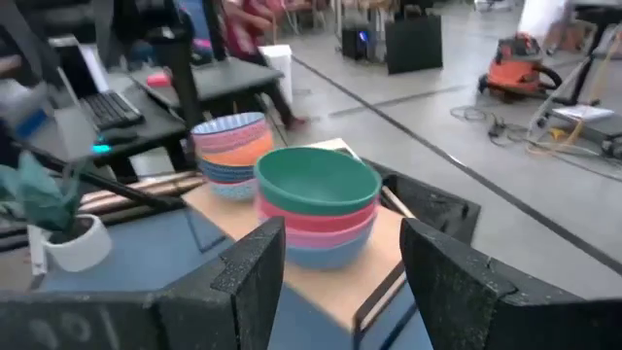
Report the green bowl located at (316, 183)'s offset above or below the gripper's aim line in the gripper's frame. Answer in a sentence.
Shift 10.9 centimeters down.
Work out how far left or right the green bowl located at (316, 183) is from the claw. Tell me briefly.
Probably 0.9 centimeters to the left.
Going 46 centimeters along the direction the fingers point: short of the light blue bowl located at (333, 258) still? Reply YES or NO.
NO.
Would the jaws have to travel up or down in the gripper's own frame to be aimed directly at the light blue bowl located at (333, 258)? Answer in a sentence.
It's down.
